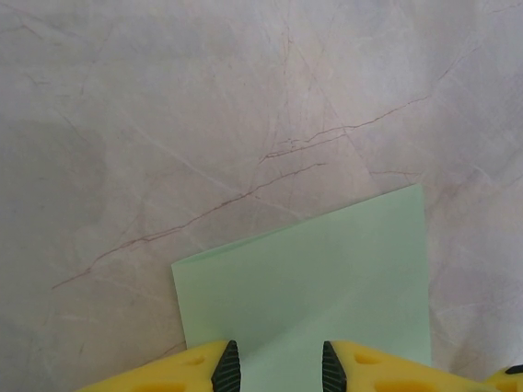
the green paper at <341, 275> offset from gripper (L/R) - 0.8 inches right.
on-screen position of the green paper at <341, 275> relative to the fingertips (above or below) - Above.
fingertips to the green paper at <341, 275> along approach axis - 1.0 inches.
